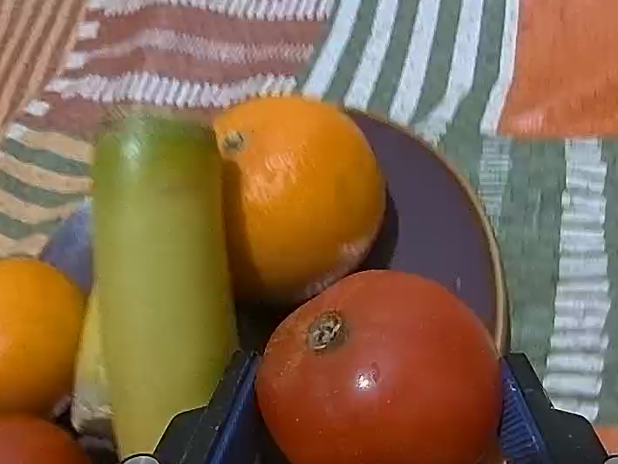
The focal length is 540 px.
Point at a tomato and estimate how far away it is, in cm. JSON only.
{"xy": [378, 388], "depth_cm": 9.0}
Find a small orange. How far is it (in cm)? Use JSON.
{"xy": [10, 325], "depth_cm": 13.9}
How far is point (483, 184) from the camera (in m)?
0.190
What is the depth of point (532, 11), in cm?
25.1
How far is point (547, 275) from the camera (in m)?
0.163
